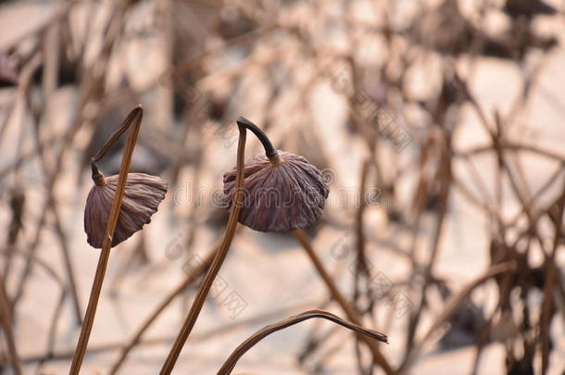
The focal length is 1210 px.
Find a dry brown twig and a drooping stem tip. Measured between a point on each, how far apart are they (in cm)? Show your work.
Dry brown twig: at (108, 239), depth: about 99.7 cm
Drooping stem tip: at (261, 139), depth: about 97.2 cm
Gap across the image: about 15.1 cm
Depth gap = 99.7 - 97.2 = 2.5 cm
Total distance = sqrt(gap across the image^2 + depth gap^2) = sqrt(15.1^2 + 2.5^2) = 15.3 cm
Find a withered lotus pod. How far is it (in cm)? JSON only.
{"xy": [278, 189], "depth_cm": 97.7}
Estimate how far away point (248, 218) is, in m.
0.97
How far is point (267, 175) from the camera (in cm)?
98.9
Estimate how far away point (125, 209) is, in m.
1.01
